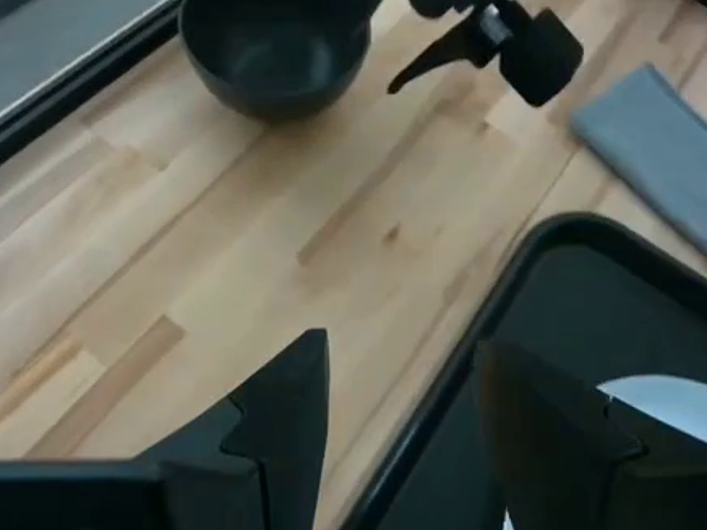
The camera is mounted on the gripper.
The distance between the lens and the spot at [26, 213] is four hundred four millimetres.
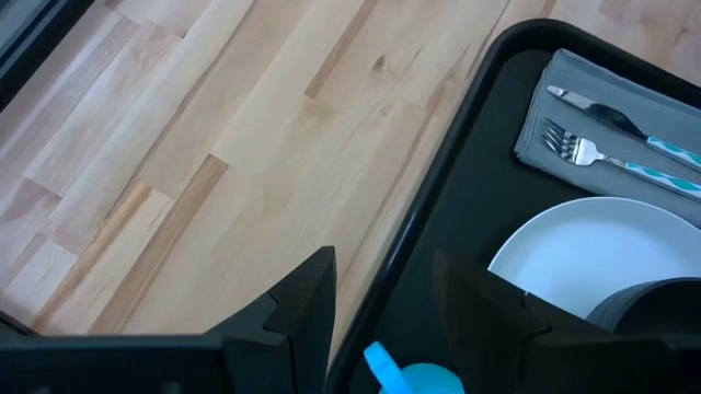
The distance between the lens and the spot at [584, 297] is three hundred twenty-four millimetres.
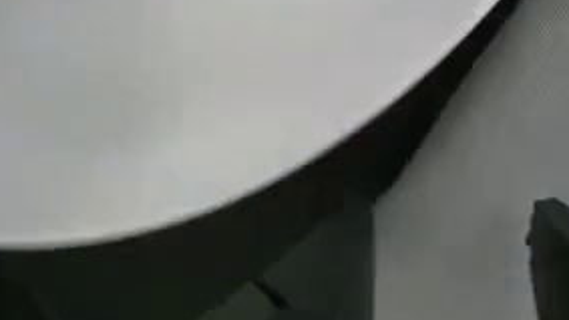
The distance between the lens and the spot at [171, 39] is one hundred thirty-three millimetres.
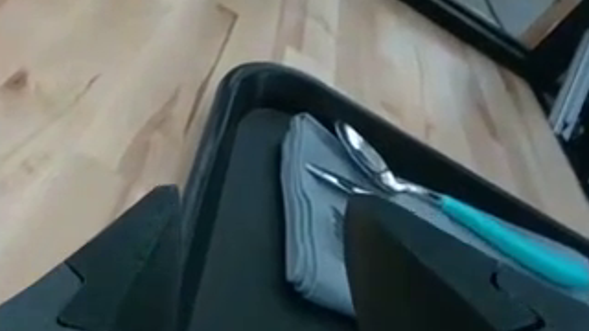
The distance between the lens and the spot at [586, 98] is six hundred fifty-six millimetres.
